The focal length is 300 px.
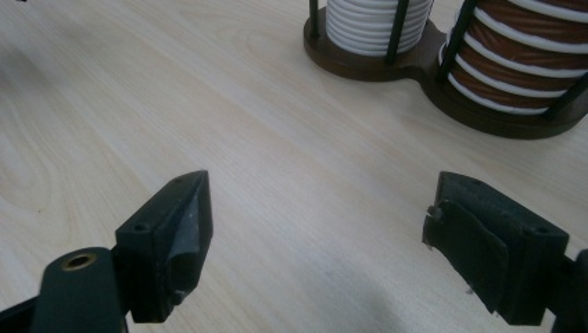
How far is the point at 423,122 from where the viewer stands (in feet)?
0.644

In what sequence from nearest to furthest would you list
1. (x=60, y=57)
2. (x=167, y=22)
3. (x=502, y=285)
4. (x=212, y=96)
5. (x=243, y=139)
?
(x=502, y=285) → (x=243, y=139) → (x=212, y=96) → (x=60, y=57) → (x=167, y=22)

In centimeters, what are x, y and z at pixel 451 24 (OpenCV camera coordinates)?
(14.1, -12.7, 26.6)

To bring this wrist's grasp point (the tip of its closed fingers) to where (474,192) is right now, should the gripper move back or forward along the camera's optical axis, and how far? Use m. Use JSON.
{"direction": "back", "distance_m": 0.033}

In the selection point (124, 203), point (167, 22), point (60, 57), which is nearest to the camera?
point (124, 203)

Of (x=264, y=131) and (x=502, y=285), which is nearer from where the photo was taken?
(x=502, y=285)

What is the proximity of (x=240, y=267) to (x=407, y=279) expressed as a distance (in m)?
0.078

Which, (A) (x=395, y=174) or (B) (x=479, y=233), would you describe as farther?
(A) (x=395, y=174)

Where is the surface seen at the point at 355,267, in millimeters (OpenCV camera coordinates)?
(30, 47, 142)

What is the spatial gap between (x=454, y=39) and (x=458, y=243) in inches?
5.84

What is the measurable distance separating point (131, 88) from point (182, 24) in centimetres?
9.6

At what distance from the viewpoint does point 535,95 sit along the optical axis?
6.63 inches

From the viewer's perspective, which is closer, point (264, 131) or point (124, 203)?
point (124, 203)

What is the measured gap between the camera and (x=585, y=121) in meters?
0.192

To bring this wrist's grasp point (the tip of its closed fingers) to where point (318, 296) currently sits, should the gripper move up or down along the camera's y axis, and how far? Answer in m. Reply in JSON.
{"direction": "down", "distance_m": 0.050}

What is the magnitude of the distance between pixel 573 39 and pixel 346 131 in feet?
0.387

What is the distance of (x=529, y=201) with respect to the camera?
15.9 centimetres

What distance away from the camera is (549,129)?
17.8 cm

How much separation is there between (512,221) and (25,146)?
261 millimetres

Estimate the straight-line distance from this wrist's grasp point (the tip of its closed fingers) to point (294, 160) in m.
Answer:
0.071

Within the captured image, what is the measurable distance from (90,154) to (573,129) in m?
0.305

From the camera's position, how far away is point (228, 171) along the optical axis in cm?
17.9

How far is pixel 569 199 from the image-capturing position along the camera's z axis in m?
0.159

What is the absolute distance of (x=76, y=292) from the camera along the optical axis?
0.053 meters

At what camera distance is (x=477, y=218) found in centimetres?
7.7

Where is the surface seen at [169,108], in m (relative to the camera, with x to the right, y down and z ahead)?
(-0.087, -0.042, 0.214)

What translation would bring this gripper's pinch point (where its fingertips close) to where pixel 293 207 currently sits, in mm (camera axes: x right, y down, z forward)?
(-9, 13, 51)
